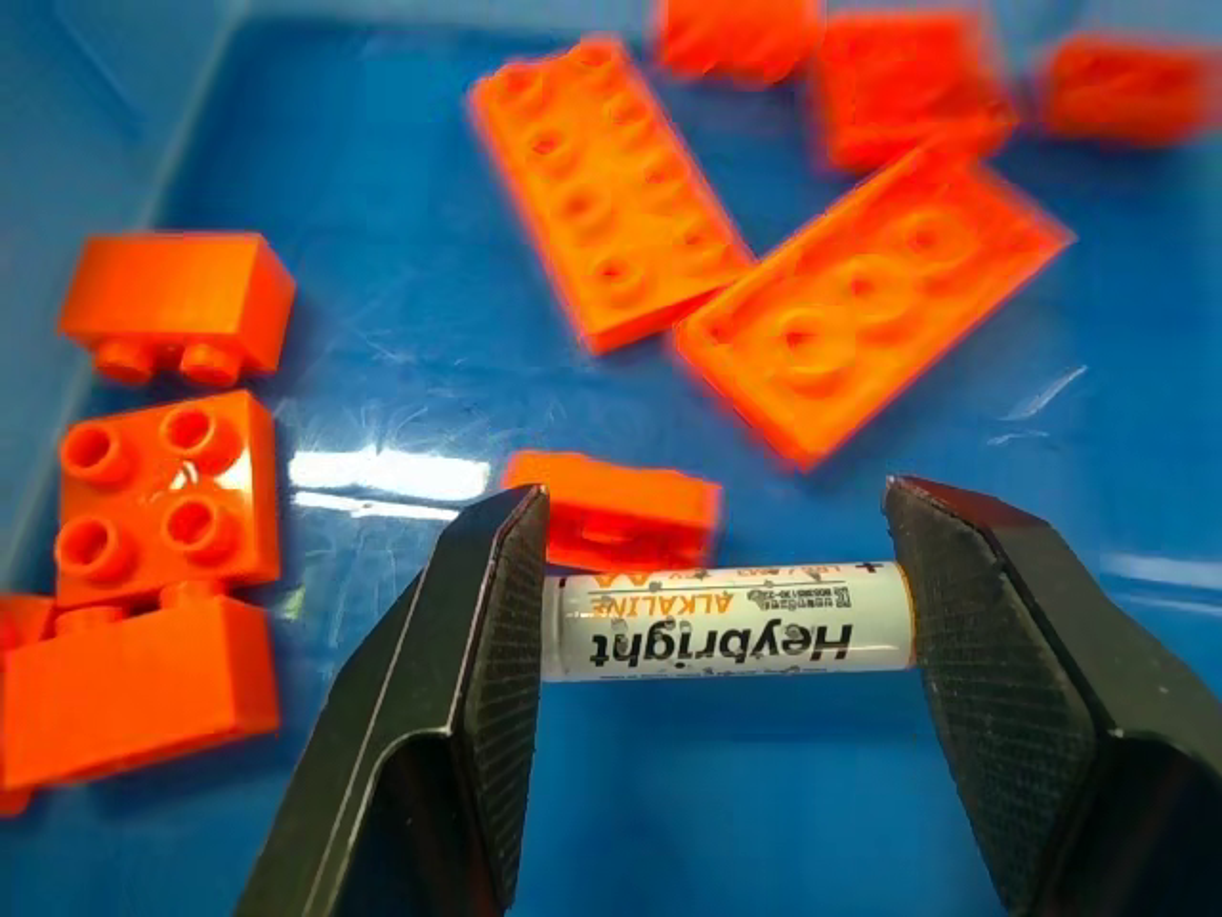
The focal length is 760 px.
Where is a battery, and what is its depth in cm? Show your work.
Position in the image: (724, 619)
Opposite edges: (726, 570), (729, 675)
Size in pixels = sqrt((729 - 726)^2 + (675 - 570)^2) = 105 px
Actual size ≈ 1.4 cm
Distance = focal length * actual size / size in pixels = 760 * 1.4 / 105 = 10.1 cm
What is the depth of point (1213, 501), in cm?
13.2
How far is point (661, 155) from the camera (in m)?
0.145
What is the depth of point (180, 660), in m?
0.104
